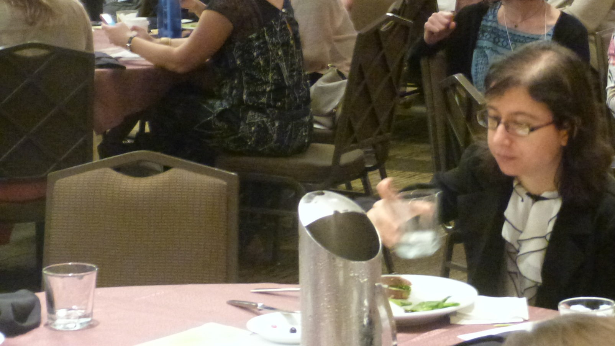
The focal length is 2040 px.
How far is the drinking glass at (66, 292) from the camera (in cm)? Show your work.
Edges: (70, 262), (70, 330)
Real size ~ 11.5 cm
Apparent size = 330 - 262 = 68 px
Depth = focal length * real size / apparent size = 2040 * 11.5 / 68 = 345.0 cm
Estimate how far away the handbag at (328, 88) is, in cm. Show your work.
Edges: (330, 66), (329, 113)
Real size ~ 17.6 cm
Apparent size = sqrt((330 - 329)**2 + (113 - 66)**2) = 47 px
Depth = focal length * real size / apparent size = 2040 * 17.6 / 47 = 763.9 cm
